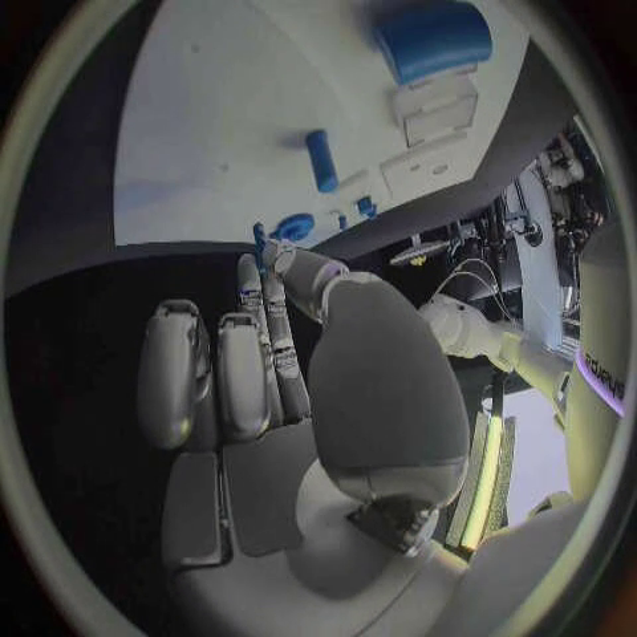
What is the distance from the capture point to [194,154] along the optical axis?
0.091m

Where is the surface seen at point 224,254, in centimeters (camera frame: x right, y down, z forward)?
(-15.4, -8.9, 27.7)

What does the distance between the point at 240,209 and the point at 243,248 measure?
0.117 metres

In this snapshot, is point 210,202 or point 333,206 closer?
point 210,202

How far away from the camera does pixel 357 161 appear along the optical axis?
0.534 feet

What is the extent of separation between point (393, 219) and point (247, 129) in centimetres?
39.8

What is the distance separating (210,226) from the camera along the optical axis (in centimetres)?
18.7

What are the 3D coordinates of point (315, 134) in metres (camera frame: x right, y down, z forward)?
(0.001, -0.112, 0.109)

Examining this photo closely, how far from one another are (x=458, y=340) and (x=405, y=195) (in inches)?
10.11

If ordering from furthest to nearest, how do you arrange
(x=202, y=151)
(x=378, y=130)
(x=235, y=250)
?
1. (x=235, y=250)
2. (x=378, y=130)
3. (x=202, y=151)

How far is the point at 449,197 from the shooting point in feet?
0.971

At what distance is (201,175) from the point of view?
11.2 centimetres

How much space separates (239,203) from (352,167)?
0.131m

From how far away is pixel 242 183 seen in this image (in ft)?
0.474

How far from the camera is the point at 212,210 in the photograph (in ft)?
0.532

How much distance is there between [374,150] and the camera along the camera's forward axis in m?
0.149

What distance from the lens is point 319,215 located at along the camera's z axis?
0.276 metres

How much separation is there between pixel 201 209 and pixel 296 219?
136 millimetres

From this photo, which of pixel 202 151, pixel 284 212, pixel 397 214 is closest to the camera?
pixel 202 151

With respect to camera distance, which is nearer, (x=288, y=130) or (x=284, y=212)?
(x=288, y=130)

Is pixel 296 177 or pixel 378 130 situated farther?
pixel 296 177

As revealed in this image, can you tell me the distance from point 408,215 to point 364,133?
33.3 cm

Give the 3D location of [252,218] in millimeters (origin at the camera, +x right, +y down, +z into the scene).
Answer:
(-82, -107, 214)
